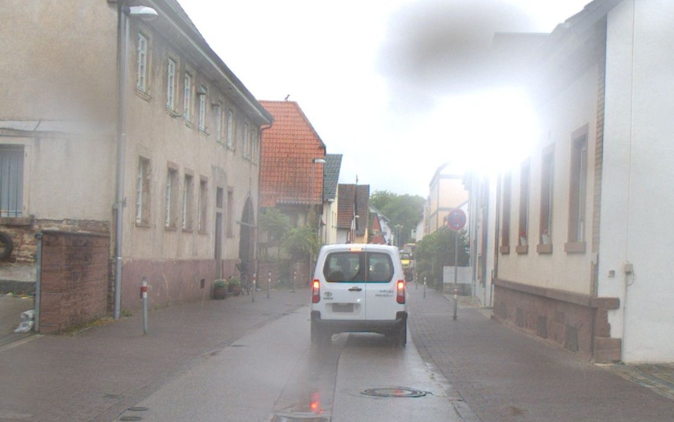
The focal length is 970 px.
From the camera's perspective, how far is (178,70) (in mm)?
26998

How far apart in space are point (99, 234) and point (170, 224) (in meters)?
5.69

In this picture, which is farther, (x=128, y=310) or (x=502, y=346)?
(x=128, y=310)

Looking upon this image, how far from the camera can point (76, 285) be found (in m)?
17.5

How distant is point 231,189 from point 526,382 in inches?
941

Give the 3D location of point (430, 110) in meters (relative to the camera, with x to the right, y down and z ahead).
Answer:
(2.52, -2.57, 26.38)

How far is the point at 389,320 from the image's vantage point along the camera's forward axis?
674 inches

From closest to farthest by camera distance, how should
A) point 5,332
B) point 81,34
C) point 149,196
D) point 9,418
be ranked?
point 9,418 → point 5,332 → point 81,34 → point 149,196

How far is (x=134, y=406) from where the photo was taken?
377 inches

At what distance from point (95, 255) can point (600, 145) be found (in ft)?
32.4

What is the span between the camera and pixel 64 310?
55.1 feet

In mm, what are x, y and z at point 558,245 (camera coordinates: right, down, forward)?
(4239, 626, 18543)

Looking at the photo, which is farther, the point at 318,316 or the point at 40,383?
the point at 318,316

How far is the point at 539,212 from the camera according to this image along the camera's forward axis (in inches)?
818

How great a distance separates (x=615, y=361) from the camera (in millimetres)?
14845

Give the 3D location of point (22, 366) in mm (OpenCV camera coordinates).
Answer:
(-3999, 1878, 12382)

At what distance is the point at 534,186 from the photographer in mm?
21656

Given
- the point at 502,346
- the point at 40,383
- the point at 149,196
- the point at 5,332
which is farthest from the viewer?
the point at 149,196

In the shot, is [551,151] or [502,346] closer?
[502,346]

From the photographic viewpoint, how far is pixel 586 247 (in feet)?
52.8

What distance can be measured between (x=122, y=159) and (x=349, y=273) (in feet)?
21.6

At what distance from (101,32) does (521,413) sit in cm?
1453

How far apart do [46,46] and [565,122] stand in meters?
11.2
